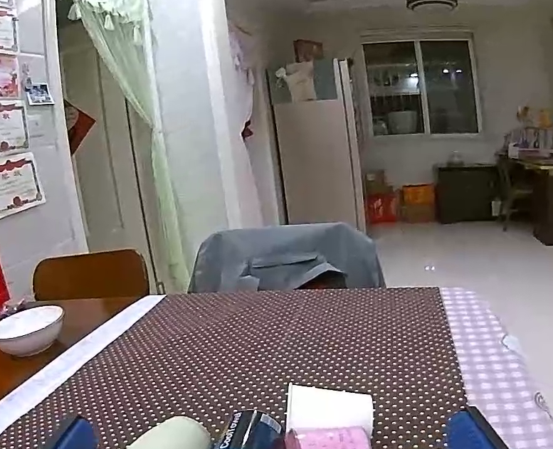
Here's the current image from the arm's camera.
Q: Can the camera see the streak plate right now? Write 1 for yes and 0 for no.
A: 0
Q: Find the pink checked cloth and give the pixel.
A: (x=504, y=378)
